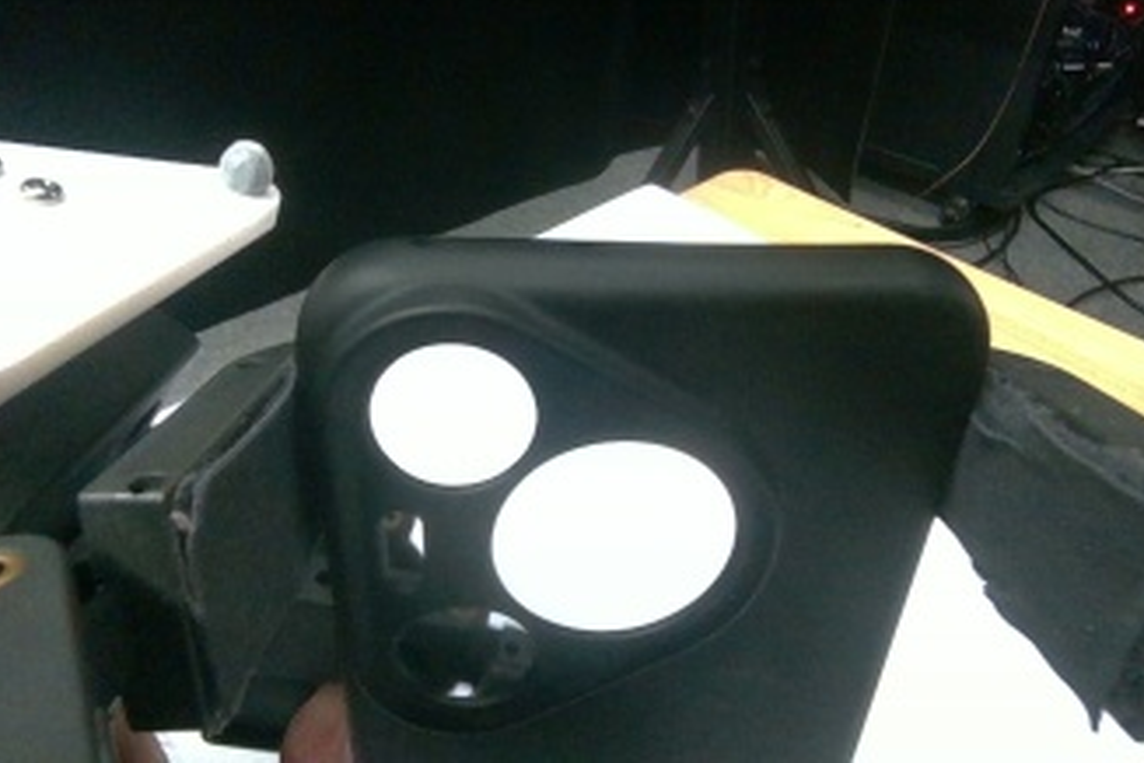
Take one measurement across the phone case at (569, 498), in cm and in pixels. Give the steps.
Physical size ≈ 7.4 cm
Opposite edges: (316, 498), (939, 498)
Size in pixels = 939 − 316 = 623 px
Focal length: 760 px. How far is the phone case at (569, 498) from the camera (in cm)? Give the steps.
Depth = focal length × physical size / size in pixels = 760 × 7.4 / 623 = 9.0 cm
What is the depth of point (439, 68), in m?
1.224
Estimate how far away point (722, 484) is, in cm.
8.8
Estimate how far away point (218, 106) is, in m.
1.042
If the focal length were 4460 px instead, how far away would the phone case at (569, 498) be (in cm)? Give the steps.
Depth = focal length × physical size / size in pixels = 4460 × 7.4 / 623 = 53.0 cm
